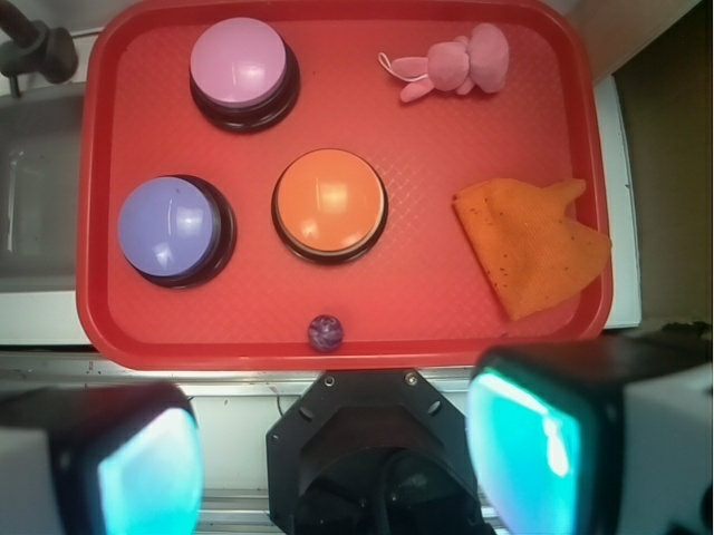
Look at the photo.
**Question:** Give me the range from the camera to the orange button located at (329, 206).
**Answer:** 250 mm

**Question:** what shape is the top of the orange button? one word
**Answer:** Round

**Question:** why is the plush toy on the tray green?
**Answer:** It isn't green, the plush toy is pink.

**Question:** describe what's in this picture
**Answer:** A red tray holds three dome-shaped push buttons, a pink plush toy, an orange cloth and a small dark purple ball, with parts of a gripper at the bottom edge.

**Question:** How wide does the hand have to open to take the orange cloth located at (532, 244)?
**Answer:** 77 mm

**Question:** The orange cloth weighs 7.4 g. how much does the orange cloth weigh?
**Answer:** 7.4 g

